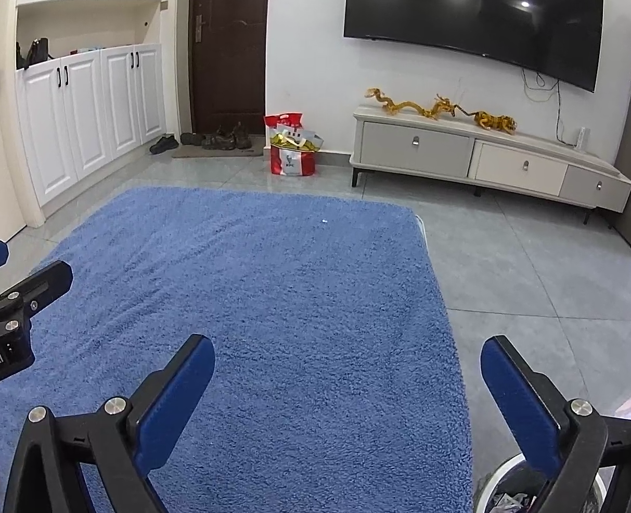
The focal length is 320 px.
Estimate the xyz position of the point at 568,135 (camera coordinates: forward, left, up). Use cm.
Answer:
(142.9, -155.7, 75.7)

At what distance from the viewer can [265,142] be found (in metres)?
2.333

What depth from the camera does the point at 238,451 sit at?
0.201 metres

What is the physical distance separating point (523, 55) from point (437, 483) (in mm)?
1957

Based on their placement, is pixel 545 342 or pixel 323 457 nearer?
pixel 323 457

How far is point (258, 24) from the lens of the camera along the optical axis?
2030mm

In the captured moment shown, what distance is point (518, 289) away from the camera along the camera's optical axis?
1.018 metres

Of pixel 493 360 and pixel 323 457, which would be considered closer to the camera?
pixel 493 360

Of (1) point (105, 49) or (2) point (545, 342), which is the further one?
(1) point (105, 49)

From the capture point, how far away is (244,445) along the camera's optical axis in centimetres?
20.6

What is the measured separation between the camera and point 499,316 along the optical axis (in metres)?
0.917

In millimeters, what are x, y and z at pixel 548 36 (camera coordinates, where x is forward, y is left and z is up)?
(1102, -1261, 1232)

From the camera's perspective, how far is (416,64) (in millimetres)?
1484

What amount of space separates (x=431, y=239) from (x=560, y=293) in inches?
23.76

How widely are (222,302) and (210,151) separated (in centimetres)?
222.9

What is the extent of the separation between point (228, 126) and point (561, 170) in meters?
2.498

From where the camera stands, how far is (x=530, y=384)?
0.235ft

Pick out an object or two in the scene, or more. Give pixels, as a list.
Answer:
- bin [497,506]
